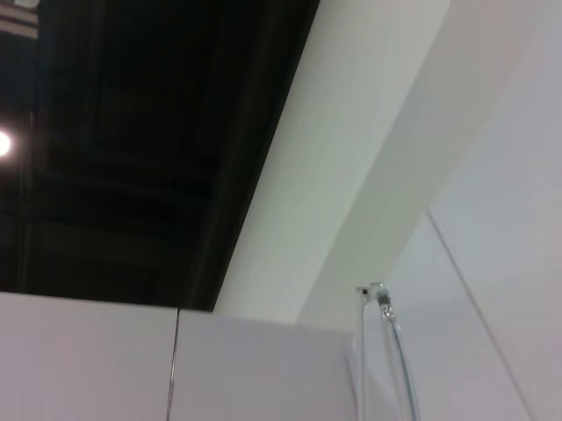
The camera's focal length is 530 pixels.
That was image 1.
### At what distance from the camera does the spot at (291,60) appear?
2.04 meters

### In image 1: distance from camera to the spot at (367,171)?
1.17 meters

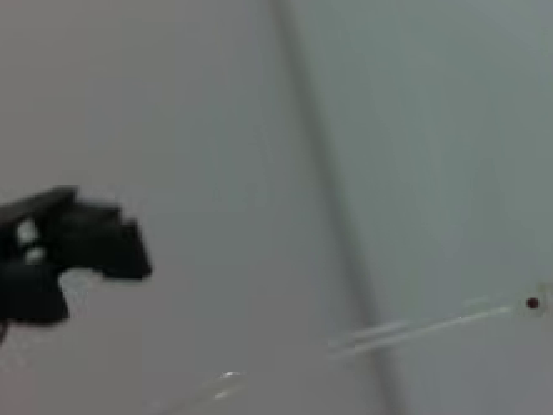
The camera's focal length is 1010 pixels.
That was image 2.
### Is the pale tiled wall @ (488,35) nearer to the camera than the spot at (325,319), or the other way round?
The pale tiled wall @ (488,35)

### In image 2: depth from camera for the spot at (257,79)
0.97 meters

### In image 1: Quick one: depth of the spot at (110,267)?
3.12 meters

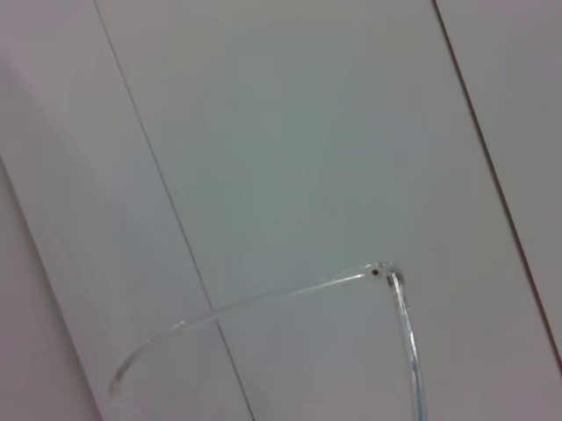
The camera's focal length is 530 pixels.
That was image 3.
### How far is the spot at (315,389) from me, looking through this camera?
0.59 meters

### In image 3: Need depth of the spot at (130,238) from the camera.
0.73 meters

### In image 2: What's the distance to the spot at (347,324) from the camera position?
0.96 meters

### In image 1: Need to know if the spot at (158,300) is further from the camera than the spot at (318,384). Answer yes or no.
Yes

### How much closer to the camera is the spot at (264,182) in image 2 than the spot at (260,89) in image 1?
1.21 meters

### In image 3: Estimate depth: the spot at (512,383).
0.47 meters

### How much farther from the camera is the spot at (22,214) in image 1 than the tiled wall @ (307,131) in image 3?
2.38 meters

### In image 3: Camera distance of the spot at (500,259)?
0.45 meters

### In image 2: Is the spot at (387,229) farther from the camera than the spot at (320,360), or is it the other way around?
The spot at (320,360)

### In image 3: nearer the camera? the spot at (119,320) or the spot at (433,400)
The spot at (433,400)

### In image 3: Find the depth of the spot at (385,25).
0.47 meters

